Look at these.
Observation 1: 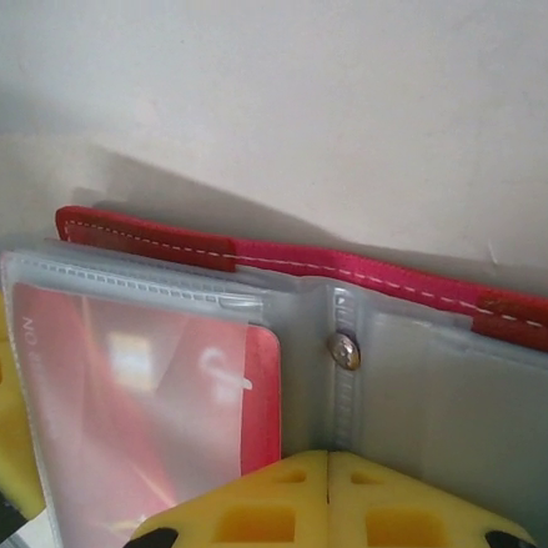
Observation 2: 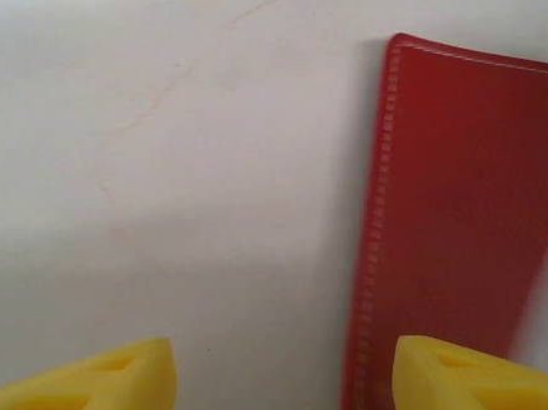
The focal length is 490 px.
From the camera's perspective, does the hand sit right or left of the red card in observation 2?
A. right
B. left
B

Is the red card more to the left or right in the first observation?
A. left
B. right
A

